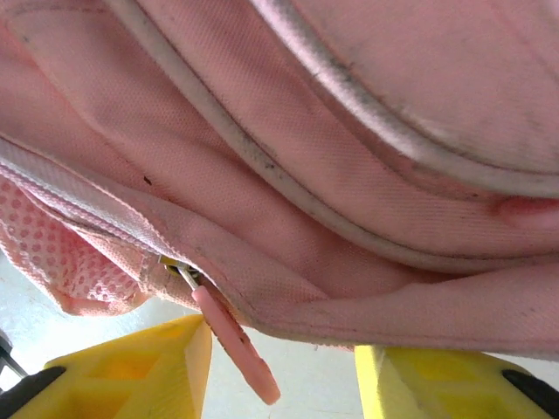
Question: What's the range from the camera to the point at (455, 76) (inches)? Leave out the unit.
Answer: 2.8

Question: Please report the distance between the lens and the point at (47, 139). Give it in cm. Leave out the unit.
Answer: 7.9

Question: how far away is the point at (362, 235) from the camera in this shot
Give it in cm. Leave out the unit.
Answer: 8.2

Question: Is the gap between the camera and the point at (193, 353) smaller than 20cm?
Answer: yes

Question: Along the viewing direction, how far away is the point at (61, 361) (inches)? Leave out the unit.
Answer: 2.6

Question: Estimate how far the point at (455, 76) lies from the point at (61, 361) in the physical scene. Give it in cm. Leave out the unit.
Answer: 9.9

